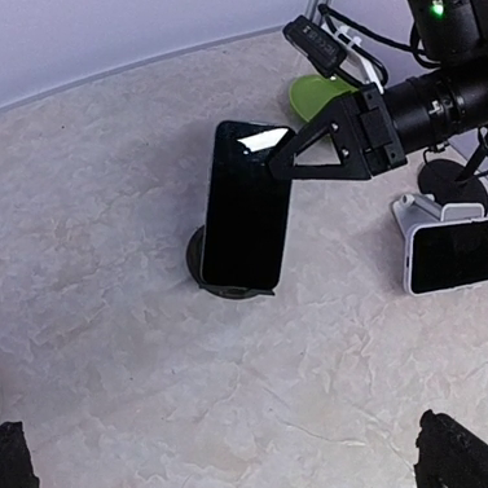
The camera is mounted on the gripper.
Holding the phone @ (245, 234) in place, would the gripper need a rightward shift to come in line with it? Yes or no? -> Yes
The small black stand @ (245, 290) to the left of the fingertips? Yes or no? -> No
